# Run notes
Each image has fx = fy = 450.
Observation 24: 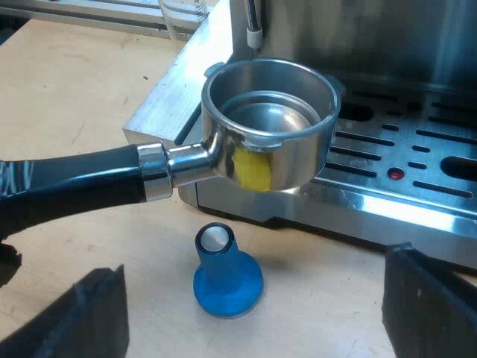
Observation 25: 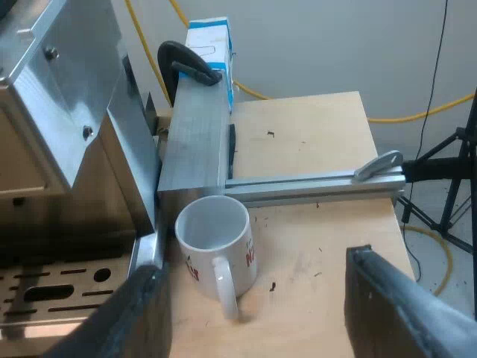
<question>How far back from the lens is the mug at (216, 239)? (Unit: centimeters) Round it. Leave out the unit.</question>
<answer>55</answer>
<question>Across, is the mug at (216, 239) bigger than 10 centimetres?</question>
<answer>No.</answer>
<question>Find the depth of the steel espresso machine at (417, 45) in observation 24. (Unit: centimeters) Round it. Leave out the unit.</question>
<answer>34</answer>
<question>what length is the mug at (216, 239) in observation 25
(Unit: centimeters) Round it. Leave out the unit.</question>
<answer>14</answer>
